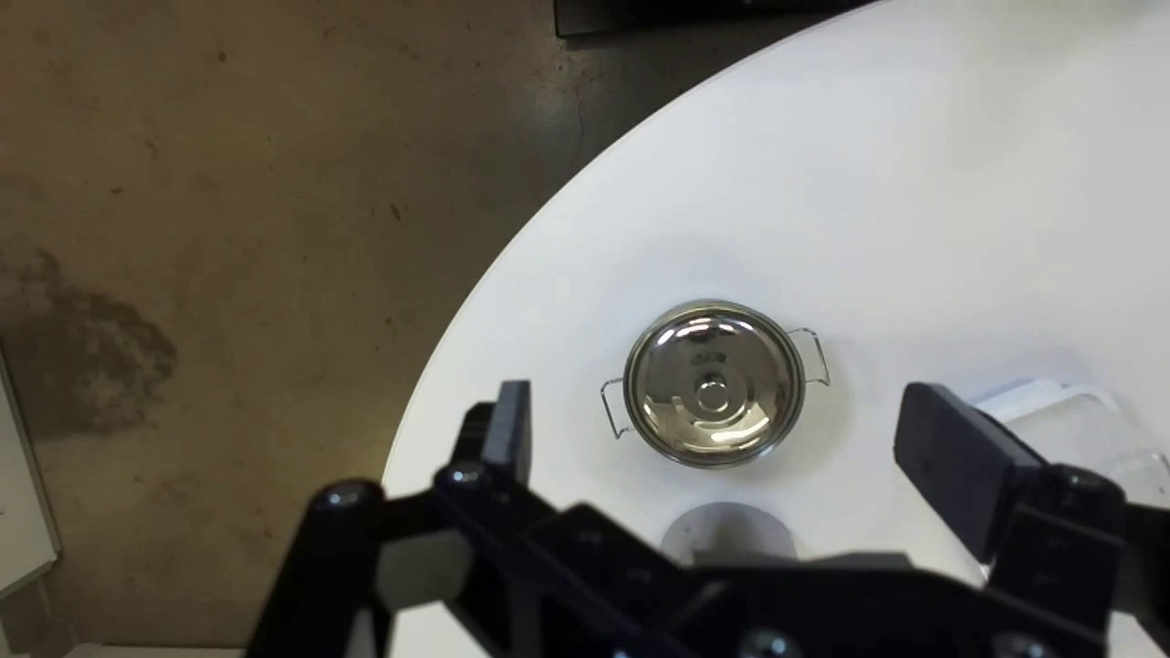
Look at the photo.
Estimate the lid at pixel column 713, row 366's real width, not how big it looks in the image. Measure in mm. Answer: About 92mm.
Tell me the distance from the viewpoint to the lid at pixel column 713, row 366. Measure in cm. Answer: I'd say 34.3cm.
